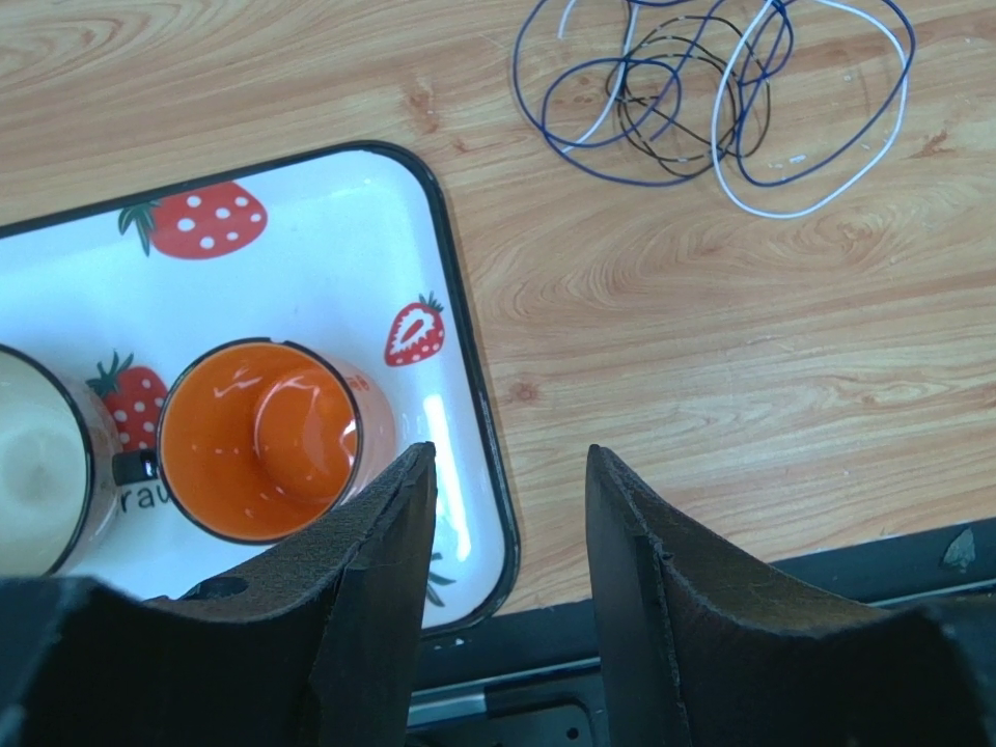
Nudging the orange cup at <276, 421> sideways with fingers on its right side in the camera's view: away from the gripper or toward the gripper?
away from the gripper

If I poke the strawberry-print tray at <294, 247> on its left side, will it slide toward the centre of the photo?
yes

